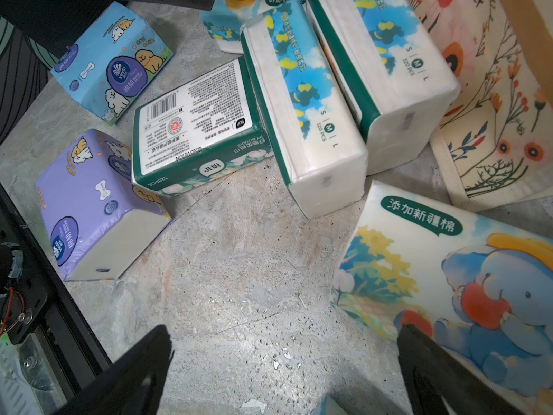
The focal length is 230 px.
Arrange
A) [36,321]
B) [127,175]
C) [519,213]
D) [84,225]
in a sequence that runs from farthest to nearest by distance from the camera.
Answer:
[36,321]
[127,175]
[84,225]
[519,213]

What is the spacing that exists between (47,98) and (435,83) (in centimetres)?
60.5

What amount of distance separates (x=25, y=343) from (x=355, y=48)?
45.7cm

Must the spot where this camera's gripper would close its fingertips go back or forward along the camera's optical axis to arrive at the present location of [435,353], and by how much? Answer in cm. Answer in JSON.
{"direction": "back", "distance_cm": 2.0}

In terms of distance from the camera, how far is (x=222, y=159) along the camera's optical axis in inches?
9.02

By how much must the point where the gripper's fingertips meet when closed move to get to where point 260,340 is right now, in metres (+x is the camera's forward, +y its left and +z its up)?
(0.116, 0.016, -0.062)

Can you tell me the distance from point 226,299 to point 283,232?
8.3 centimetres

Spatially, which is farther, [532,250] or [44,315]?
[44,315]

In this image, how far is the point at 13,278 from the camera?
0.311 m

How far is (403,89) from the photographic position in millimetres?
140

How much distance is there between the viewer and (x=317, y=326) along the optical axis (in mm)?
200

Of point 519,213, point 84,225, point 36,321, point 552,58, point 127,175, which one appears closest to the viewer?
point 552,58

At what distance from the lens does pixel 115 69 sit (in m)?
0.302

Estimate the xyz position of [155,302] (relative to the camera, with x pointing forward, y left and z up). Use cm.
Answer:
(25.3, 13.0, -9.5)

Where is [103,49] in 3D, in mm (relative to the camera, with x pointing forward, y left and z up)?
(298, 222, 189)

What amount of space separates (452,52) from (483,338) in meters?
0.204

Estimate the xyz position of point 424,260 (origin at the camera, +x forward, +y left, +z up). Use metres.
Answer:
(0.139, -0.089, -0.030)

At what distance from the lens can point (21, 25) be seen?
0.339 m

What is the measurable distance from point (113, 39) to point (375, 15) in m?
0.318

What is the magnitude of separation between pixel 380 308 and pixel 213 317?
15.9 cm

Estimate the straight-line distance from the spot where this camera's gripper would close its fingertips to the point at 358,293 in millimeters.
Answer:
71

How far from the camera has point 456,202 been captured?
0.190 m

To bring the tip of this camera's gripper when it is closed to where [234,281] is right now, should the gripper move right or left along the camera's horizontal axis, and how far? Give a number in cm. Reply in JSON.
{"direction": "left", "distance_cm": 4.4}

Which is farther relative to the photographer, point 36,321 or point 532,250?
point 36,321

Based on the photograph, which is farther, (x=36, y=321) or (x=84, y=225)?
(x=36, y=321)

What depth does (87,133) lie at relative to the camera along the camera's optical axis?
10.56 inches

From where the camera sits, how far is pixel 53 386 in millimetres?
262
